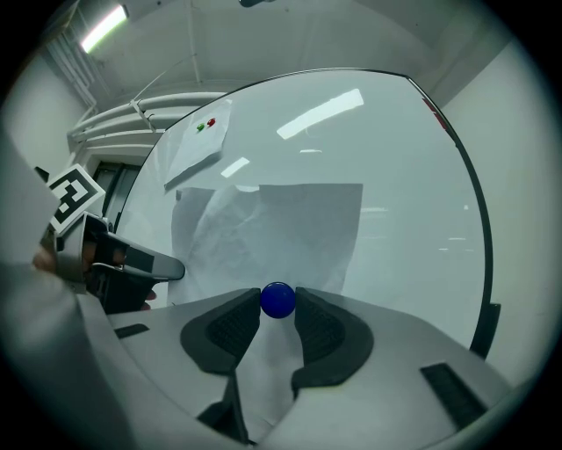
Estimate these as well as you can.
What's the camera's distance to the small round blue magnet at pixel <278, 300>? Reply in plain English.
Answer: The distance from the camera to the small round blue magnet at pixel <278, 300> is 10 cm.
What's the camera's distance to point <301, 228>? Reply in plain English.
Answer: The distance from the camera to point <301, 228> is 14 cm.
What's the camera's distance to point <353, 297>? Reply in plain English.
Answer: The distance from the camera to point <353, 297> is 10 cm.
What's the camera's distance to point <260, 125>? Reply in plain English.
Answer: The distance from the camera to point <260, 125> is 23 cm.
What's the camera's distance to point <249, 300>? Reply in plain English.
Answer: The distance from the camera to point <249, 300> is 9 cm.
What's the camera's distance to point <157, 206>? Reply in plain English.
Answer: The distance from the camera to point <157, 206> is 27 cm.
